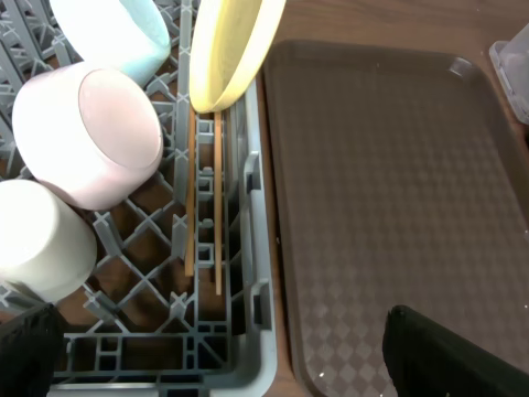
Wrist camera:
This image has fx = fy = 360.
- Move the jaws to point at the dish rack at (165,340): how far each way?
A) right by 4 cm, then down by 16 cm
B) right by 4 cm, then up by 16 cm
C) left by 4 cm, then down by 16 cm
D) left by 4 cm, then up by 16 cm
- C
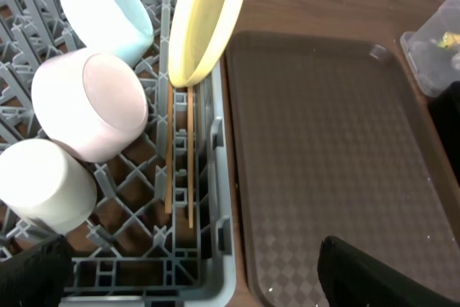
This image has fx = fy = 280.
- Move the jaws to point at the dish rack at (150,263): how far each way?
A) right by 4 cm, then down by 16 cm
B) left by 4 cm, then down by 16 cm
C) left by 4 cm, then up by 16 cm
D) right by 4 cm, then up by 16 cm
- B
